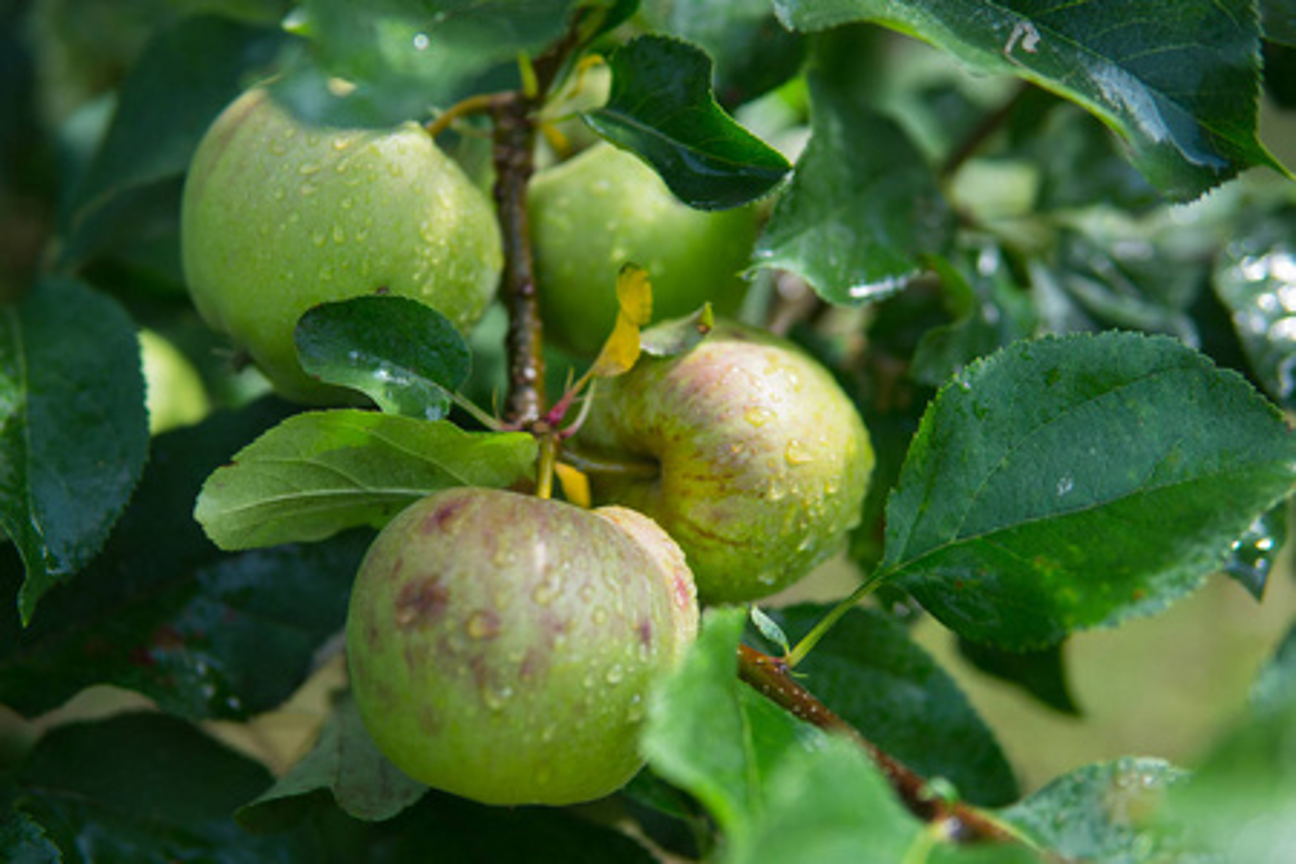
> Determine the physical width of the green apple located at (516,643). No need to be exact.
0.07m
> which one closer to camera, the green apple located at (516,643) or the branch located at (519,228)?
The green apple
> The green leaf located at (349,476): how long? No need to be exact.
0.07m
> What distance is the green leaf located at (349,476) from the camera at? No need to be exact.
0.40m
